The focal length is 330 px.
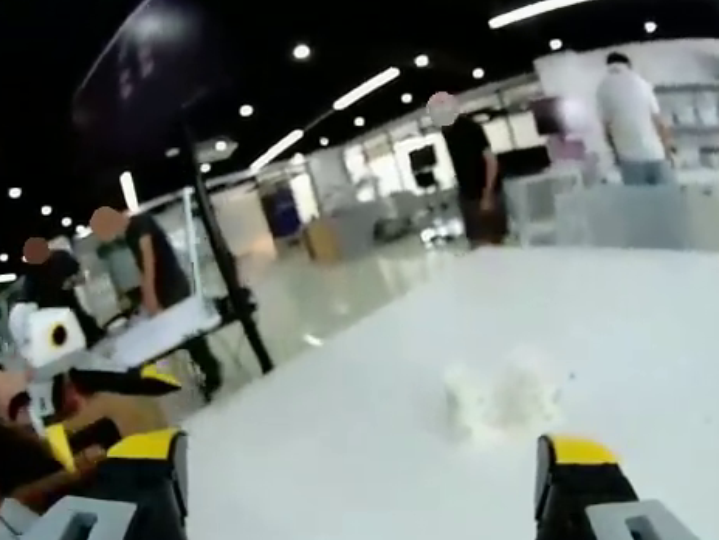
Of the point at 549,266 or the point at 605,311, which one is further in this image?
the point at 549,266

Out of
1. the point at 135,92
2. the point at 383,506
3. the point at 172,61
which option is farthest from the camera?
the point at 135,92

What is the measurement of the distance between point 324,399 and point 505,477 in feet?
1.005

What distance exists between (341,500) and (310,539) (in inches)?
2.26

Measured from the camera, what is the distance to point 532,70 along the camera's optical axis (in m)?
4.148

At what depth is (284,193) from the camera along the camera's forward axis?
543.6 centimetres

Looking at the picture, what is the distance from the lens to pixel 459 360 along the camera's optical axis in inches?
19.26

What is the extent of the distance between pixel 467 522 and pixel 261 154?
227.12 inches

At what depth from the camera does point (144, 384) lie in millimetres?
287

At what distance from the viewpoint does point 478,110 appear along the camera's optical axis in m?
5.109

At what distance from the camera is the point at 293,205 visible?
18.061 feet

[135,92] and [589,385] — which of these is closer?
[589,385]

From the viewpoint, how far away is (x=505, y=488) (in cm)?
23.9

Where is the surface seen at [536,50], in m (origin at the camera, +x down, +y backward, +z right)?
(-3.354, -3.595, 2.632)

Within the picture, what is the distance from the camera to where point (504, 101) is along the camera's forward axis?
4.752 metres

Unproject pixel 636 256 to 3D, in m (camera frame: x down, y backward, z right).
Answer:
(-0.049, -0.630, 0.714)

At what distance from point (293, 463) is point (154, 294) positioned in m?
1.844

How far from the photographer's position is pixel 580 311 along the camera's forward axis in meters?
0.502

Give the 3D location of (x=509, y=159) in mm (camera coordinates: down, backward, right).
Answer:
(-1729, -4484, 2275)

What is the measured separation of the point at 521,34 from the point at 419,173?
2661mm

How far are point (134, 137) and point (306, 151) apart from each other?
5.177m

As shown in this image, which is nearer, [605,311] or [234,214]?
[605,311]

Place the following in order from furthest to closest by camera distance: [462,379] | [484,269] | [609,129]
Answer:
1. [609,129]
2. [484,269]
3. [462,379]
